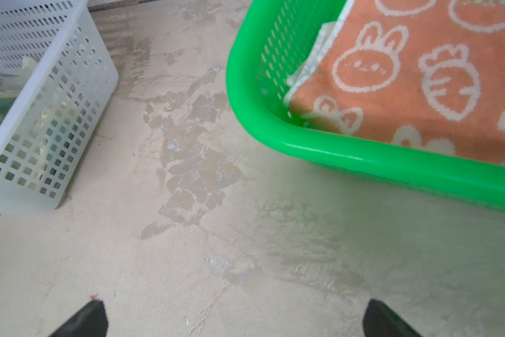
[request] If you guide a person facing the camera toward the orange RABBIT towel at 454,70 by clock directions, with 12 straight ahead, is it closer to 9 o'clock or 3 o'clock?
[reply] 9 o'clock.
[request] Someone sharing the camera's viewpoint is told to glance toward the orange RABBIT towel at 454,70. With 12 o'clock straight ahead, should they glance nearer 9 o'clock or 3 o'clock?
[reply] 3 o'clock.
